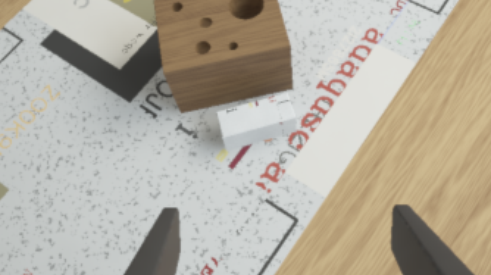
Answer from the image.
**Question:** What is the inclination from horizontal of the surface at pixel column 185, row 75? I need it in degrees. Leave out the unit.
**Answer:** 89

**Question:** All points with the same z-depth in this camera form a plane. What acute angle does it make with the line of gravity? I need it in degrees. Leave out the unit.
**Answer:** 64

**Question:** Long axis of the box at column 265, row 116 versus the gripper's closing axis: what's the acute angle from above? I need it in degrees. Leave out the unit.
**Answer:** 14

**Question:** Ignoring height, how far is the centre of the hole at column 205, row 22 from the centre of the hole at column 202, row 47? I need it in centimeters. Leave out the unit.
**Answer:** 2.0

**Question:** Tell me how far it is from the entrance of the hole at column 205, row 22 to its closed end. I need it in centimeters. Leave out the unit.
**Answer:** 0.4

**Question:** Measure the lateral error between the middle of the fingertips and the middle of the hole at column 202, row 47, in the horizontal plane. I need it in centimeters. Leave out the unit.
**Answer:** 16.9

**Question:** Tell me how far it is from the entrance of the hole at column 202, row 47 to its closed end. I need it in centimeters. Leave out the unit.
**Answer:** 0.7

